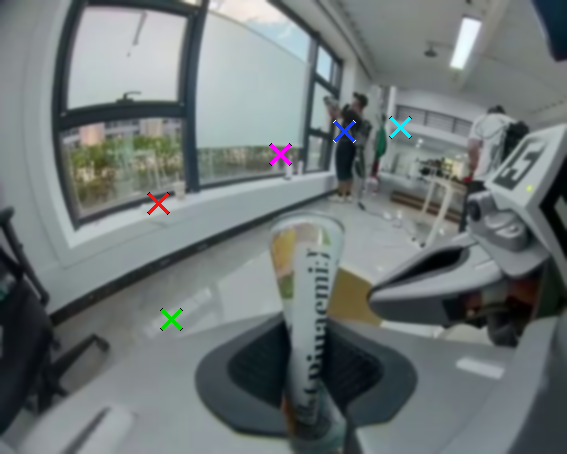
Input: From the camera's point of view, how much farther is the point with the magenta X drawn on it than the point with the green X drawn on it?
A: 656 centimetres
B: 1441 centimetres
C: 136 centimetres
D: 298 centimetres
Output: C
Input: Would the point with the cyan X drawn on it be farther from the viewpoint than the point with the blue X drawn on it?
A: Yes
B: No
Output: A
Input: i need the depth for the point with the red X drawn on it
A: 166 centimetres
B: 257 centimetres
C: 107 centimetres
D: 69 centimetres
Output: C
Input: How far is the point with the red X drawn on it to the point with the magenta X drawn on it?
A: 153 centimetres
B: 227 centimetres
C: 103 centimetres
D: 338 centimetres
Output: A
